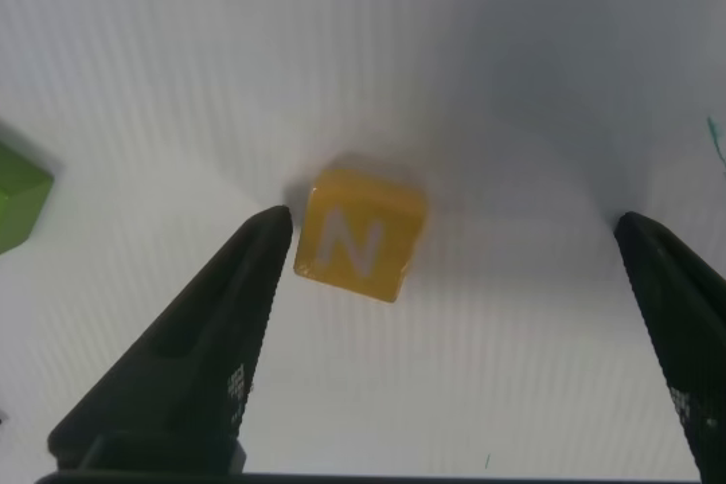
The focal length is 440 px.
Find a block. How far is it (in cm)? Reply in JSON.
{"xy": [365, 215], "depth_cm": 10.8}
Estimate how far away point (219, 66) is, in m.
0.11
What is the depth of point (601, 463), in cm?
16.5
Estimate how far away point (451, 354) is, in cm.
14.6
